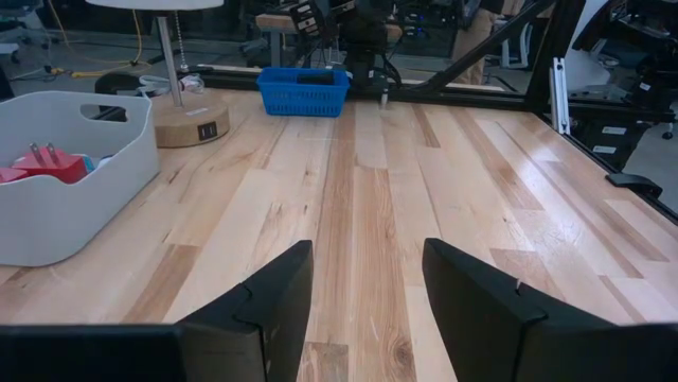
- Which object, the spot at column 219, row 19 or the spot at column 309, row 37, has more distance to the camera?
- The spot at column 219, row 19
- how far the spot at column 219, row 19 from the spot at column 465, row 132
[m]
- About 4.620m
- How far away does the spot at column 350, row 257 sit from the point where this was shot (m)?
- About 0.319m
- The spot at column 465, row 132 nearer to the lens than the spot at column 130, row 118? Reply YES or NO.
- NO
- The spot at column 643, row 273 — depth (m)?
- About 0.324m
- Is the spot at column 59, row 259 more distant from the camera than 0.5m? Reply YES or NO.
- NO
